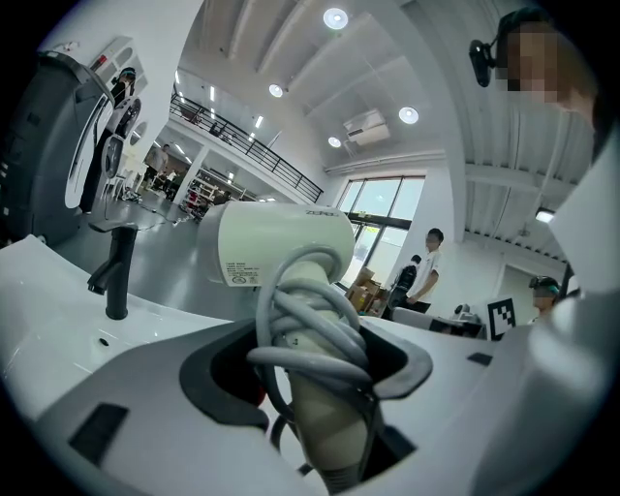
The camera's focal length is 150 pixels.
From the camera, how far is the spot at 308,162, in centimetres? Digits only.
634.0
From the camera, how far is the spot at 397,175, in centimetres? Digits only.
437.2
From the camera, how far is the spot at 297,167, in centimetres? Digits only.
614.7
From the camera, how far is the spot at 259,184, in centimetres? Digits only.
607.8
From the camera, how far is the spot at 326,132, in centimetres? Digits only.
536.3
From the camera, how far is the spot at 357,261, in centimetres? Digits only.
457.4
